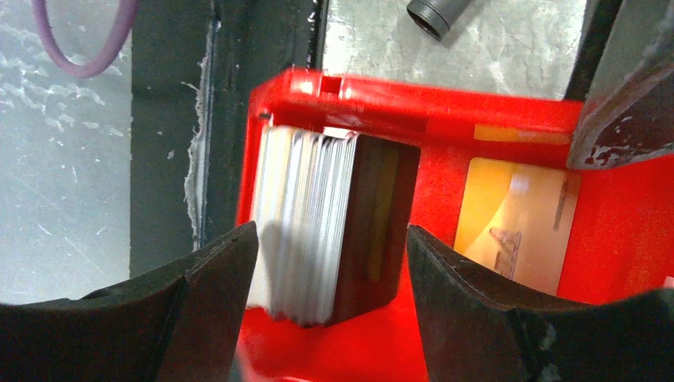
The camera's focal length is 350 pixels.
With pixel x growing to the right, is the gripper's x-coordinate larger or smaller than the orange-gold card at column 520, row 196's in the camera image?
1) larger
2) smaller
Answer: 2)
Which edge of the image, left or right, is the gripper closer to than the orange-gold card at column 520, row 196 is?
1) left
2) right
Answer: 1)
